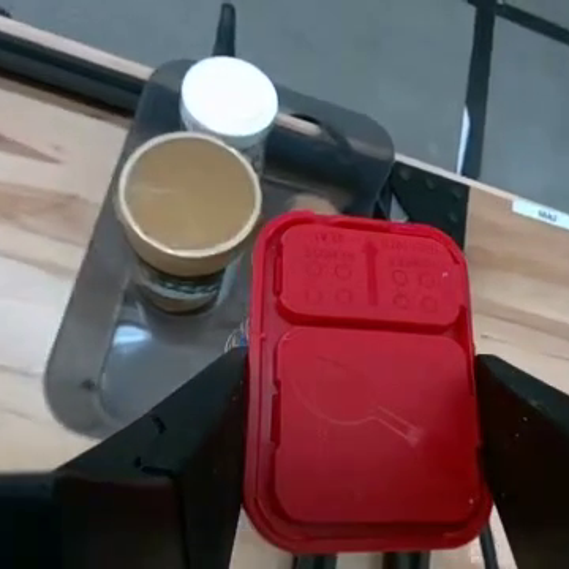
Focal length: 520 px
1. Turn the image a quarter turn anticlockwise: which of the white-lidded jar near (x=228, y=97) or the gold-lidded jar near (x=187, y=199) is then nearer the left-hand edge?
The white-lidded jar.
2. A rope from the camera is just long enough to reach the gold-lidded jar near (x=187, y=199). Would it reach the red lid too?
Yes.
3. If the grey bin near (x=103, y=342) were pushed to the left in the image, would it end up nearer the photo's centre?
No.
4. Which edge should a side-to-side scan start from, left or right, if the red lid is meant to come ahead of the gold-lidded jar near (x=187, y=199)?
Right.
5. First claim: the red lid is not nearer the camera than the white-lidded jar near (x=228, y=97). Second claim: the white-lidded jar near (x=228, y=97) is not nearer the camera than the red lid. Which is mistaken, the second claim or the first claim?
The first claim.
